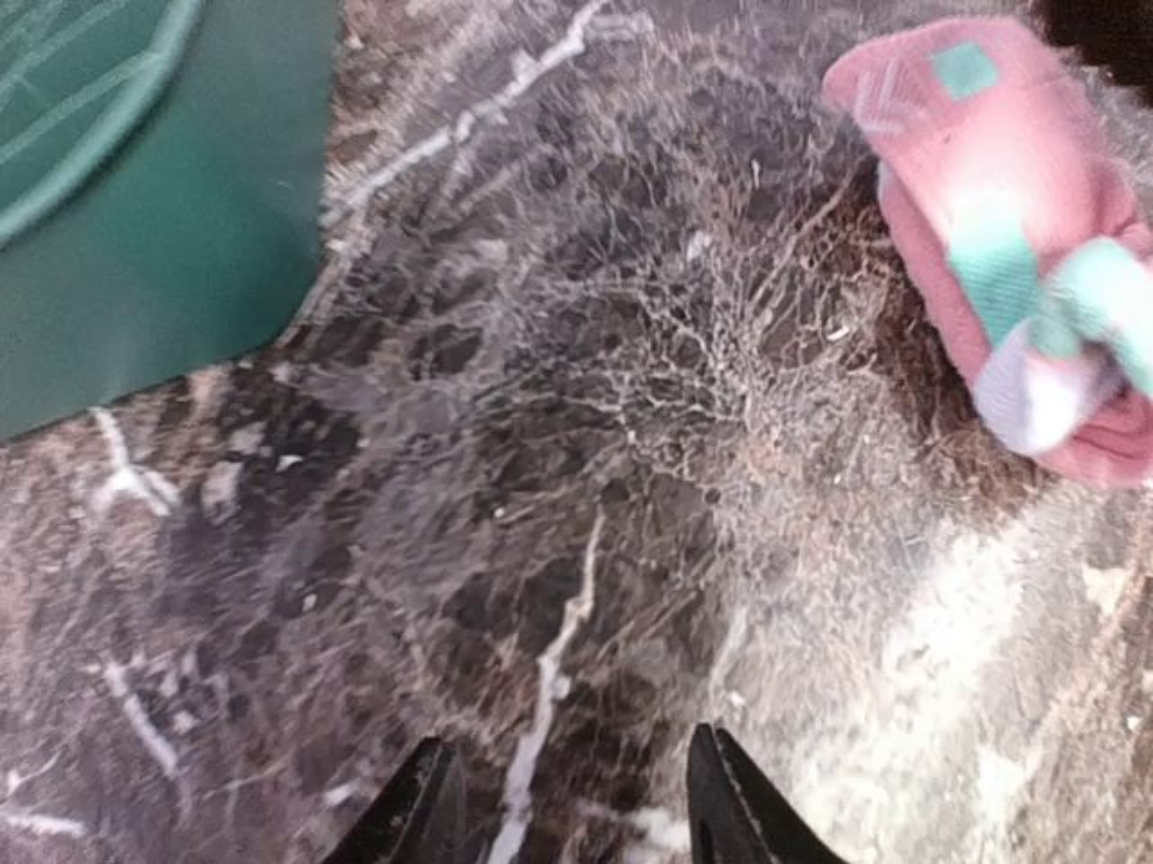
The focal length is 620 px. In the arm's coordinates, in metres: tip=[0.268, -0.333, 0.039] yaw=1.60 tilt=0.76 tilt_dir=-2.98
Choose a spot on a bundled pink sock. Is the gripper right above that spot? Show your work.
Bundled pink sock: at (1022, 242)
Going straight down, the gripper lands at: (591, 738)
Offset right in the picture ~ 0.106 m
Offset up in the picture ~ 0.097 m
Picture right, in the arm's axes = (cos(yaw), sin(yaw)) = (cos(1.60), sin(1.60)) = (-0.029, 1.000)
Picture up, in the arm's axes = (-sin(yaw), cos(yaw)) = (-1.000, -0.029)
Move = offset right * picture right + offset up * picture up = 0.106 * (-0.029, 1.000) + 0.097 * (-1.000, -0.029) = (-0.100, 0.103) m
New position = tip + move = (0.268, -0.333) + (-0.100, 0.103) = (0.168, -0.230) m
Distance to move = sqrt((-0.100)**2 + 0.103**2) = 0.144 m
Lined up (within 0.02 m)? 0.144 >= 0.02, so no
